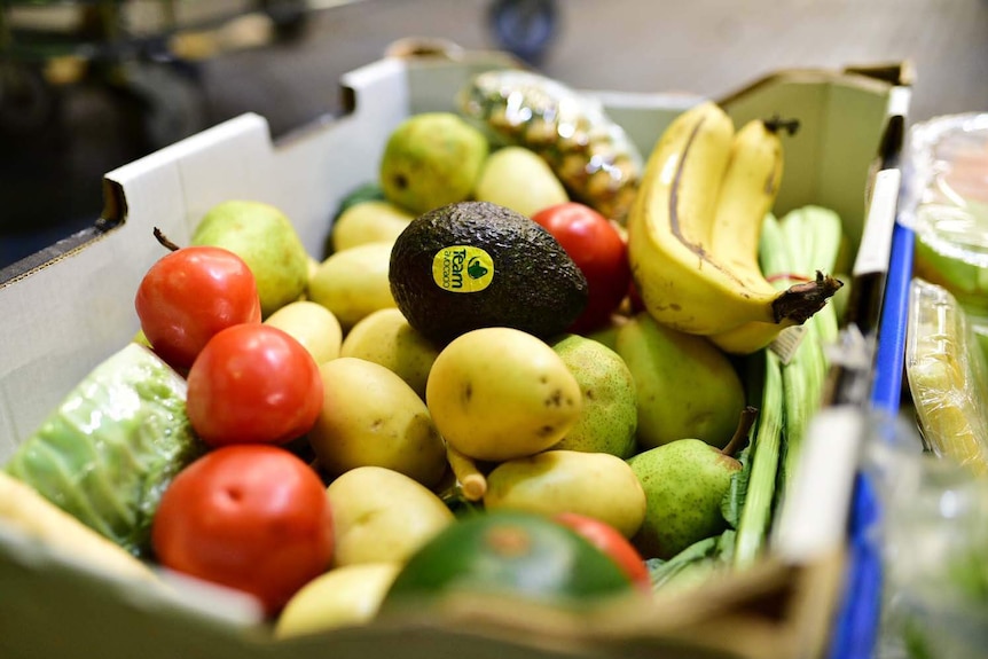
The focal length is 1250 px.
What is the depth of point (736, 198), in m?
0.80
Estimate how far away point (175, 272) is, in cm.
64.1
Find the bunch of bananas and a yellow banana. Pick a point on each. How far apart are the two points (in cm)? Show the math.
Bunch of bananas: pixel (715, 234), depth ≈ 77.3 cm
Yellow banana: pixel (746, 222), depth ≈ 78.8 cm
Gap in the image plane ≈ 2.4 cm
Depth gap = 78.8 − 77.3 = 1.5 cm
Distance = √(gap in the image plane² + depth gap²) = √(2.4² + 1.5²) = 2.8 cm
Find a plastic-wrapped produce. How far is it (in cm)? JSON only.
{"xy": [559, 135], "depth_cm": 91.1}
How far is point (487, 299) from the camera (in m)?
0.66
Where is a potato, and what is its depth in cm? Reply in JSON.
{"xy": [570, 487], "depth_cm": 59.9}
